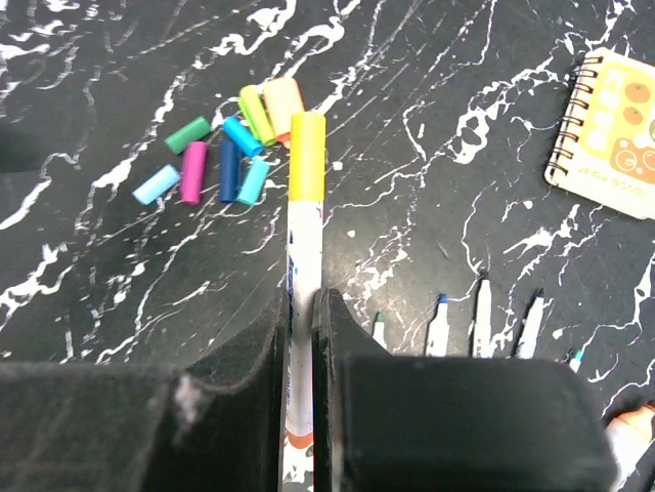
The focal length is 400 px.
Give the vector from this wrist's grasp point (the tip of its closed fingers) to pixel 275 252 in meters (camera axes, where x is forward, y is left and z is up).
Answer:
(0.124, 0.027, 0.015)

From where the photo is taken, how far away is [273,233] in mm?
275

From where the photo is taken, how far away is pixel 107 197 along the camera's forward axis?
0.276 m

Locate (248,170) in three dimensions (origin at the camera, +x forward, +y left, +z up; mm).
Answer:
(278, 55, 54)

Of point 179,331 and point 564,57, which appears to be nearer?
point 179,331

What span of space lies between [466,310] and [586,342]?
8.5 cm

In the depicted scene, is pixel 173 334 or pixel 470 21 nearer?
pixel 173 334

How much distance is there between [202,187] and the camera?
0.278 m

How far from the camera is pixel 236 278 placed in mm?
272

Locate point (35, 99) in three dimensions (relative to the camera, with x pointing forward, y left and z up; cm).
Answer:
(28.3, 20.8, 10.6)

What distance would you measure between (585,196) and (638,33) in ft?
0.444

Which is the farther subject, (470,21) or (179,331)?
(470,21)

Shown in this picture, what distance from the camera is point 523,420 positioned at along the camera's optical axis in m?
0.031

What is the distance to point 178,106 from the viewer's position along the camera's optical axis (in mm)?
284

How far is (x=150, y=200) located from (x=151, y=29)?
128mm

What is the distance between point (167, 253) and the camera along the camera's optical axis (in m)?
0.273

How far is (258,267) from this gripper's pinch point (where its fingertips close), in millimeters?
129

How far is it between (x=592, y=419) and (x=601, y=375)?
296 millimetres

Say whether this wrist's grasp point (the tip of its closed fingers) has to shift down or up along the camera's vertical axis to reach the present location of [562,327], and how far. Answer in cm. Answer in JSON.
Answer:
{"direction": "down", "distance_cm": 3.6}

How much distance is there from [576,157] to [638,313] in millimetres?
115

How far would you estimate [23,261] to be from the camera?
10.65 inches

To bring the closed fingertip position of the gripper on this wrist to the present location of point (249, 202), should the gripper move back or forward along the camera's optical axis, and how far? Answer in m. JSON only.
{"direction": "forward", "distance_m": 0.121}

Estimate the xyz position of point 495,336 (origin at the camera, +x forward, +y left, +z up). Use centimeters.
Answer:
(27.0, -11.3, -5.8)

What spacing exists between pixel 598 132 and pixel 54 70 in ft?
1.264

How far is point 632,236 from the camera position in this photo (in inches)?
10.98
